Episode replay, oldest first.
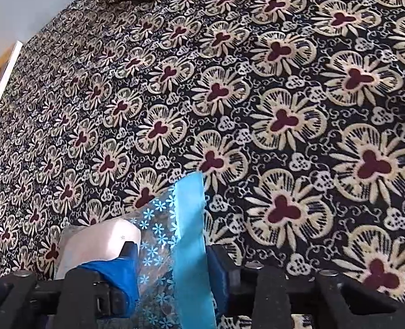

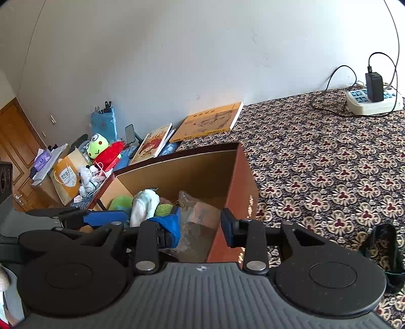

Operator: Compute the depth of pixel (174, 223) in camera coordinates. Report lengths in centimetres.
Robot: 10.6
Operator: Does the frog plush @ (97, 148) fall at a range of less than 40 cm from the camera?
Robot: no
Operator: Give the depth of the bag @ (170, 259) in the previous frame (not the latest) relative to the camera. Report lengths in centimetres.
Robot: 13.7
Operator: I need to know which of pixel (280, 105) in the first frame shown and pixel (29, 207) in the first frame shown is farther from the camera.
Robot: pixel (29, 207) in the first frame shown
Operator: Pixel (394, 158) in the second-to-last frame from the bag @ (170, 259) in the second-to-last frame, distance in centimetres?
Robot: 11.0
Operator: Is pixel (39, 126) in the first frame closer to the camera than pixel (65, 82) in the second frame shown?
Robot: yes
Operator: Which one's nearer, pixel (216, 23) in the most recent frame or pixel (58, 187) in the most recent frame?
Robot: pixel (216, 23) in the most recent frame
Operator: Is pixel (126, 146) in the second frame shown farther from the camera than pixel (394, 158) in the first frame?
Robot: yes
